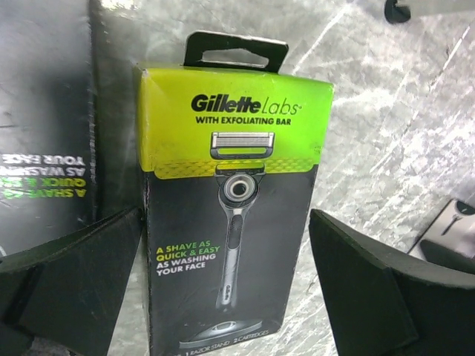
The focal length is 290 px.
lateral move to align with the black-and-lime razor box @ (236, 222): 0.6 centimetres to the right
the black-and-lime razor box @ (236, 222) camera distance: 14.5 centimetres
